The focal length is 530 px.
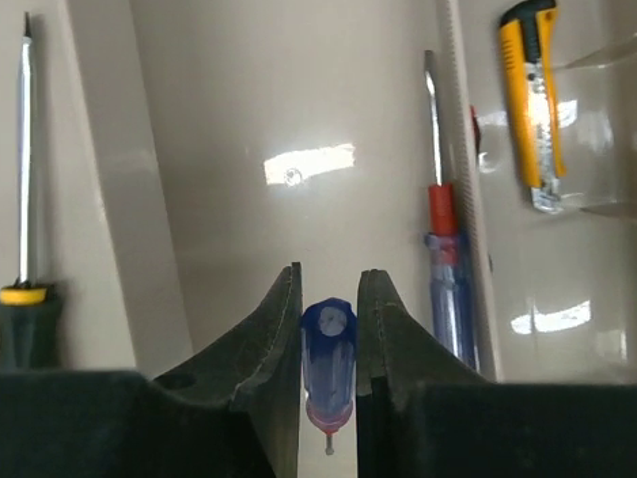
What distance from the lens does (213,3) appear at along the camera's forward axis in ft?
0.79

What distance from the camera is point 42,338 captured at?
0.21 meters

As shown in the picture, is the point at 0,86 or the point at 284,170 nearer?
the point at 0,86

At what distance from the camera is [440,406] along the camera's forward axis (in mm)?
33

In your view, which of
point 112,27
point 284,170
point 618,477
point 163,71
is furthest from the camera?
point 284,170

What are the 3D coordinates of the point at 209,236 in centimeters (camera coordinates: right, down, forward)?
(-5.0, -0.1, 25.2)

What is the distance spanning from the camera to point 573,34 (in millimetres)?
346

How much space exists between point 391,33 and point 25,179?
0.535ft

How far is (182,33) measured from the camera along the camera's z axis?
241mm

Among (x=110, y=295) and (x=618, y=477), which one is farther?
(x=110, y=295)

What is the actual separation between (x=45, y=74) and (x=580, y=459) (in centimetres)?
22.4

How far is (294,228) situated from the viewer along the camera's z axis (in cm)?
25.7

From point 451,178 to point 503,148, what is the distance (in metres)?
0.14

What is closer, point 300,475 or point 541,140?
point 300,475

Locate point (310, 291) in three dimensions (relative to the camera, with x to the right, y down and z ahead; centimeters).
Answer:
(-0.4, 2.5, 25.9)

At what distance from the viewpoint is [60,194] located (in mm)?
211

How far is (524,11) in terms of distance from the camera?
33.3 cm

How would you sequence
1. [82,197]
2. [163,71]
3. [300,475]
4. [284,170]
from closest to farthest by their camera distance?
[82,197] → [163,71] → [284,170] → [300,475]

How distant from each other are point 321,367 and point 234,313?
0.443 feet

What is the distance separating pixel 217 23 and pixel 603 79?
0.872ft

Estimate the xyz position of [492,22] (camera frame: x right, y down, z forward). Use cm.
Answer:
(11.9, -14.9, 34.9)

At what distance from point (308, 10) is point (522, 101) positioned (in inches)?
6.93

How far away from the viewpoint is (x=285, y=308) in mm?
111
